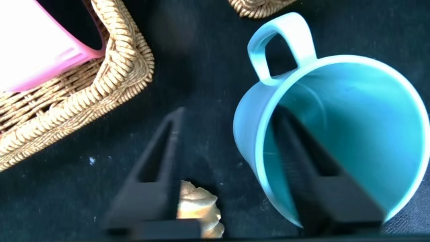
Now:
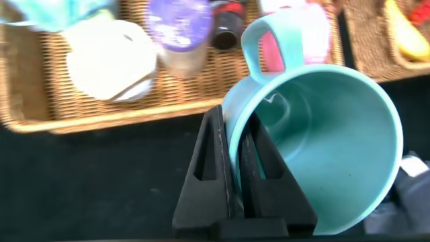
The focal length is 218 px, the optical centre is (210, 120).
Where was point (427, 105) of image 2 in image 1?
[376, 21]
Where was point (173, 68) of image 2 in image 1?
out of view
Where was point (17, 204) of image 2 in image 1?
out of view
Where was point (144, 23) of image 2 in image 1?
out of view
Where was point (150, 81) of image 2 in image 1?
out of view
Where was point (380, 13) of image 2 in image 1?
out of view
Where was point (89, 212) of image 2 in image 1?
out of view
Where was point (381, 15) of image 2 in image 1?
out of view
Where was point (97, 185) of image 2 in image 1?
out of view
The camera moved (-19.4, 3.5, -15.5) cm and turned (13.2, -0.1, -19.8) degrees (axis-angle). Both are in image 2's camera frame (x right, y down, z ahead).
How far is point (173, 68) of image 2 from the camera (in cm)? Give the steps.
Same point in image 1: out of view, so can't triangulate
Depth by eye ≈ 26.6 cm
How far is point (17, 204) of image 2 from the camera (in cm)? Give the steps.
Same point in image 1: out of view, so can't triangulate
Depth by eye ≈ 28.8 cm
